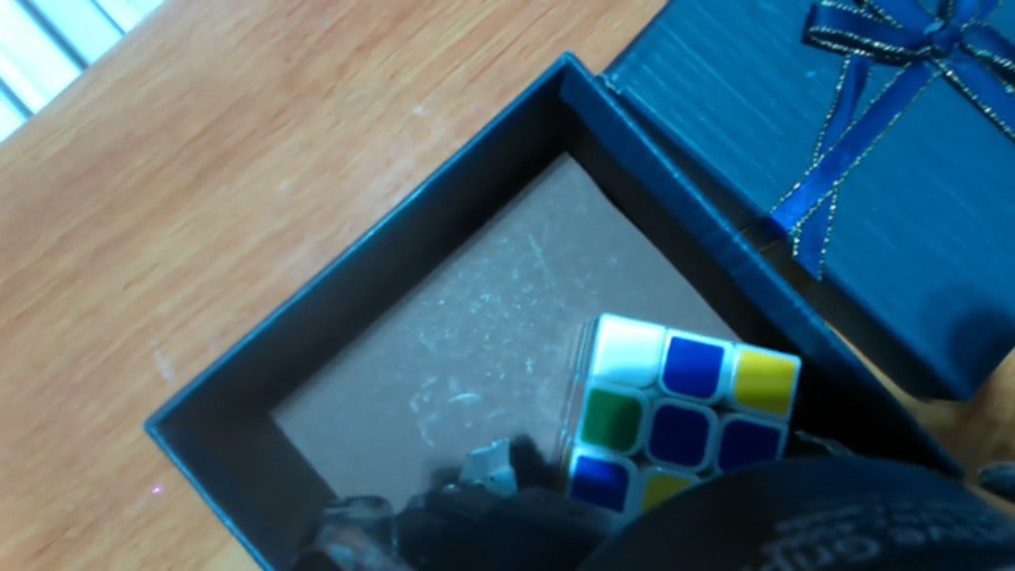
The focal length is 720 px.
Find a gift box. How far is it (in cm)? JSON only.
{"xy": [827, 108], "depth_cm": 22.5}
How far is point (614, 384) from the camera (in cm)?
19.2
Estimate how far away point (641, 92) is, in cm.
22.5
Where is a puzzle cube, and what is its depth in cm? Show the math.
Position in the image: (752, 436)
Endpoints: (719, 441), (782, 449)
Apparent size = sqrt((782 - 719)^2 + (449 - 441)^2) = 64 px
Real size: about 1.7 cm
Depth = focal length * real size / apparent size = 720 * 1.7 / 64 = 19.1 cm
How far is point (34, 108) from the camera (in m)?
0.263
